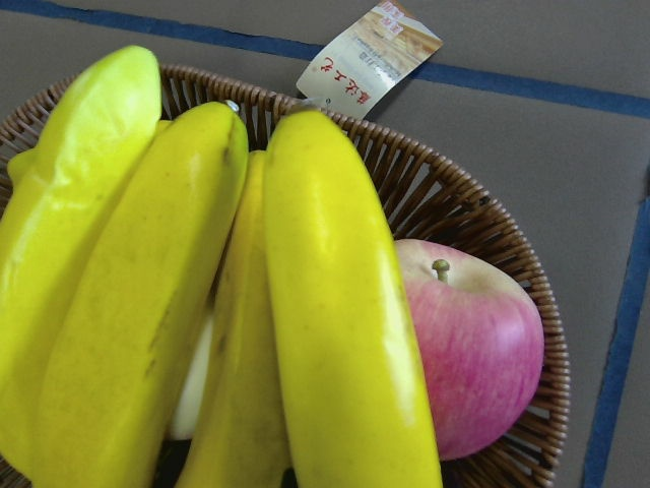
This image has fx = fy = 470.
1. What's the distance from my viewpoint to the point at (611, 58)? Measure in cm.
24
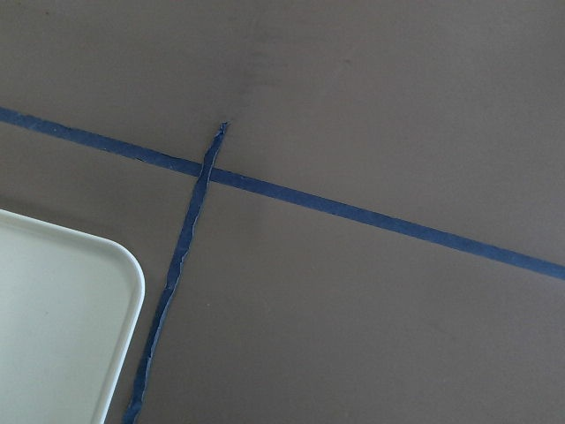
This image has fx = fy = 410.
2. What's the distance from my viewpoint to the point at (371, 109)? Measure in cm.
31
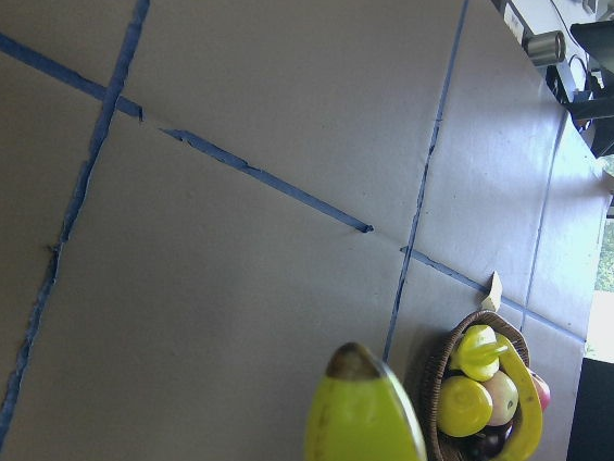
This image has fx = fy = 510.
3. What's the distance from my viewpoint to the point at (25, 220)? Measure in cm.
32
